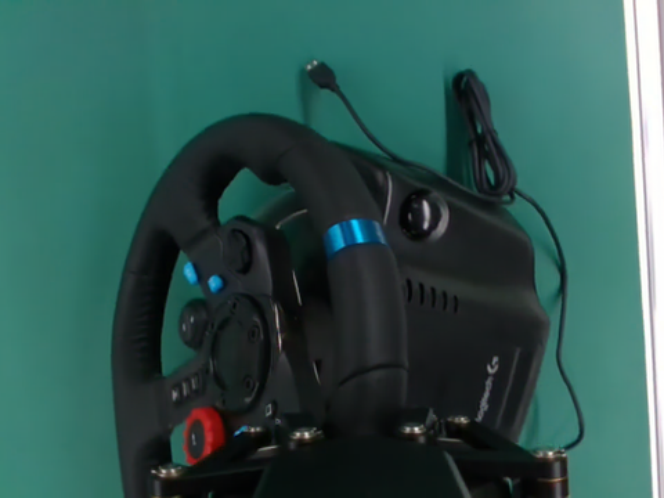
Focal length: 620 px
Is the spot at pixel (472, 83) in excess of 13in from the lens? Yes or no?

yes

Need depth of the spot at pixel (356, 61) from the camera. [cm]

50.0cm

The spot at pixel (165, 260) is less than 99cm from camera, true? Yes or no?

yes

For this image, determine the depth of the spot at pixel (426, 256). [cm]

38.1cm

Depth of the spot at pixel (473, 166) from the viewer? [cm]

47.6cm

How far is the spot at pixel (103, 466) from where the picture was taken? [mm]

557mm

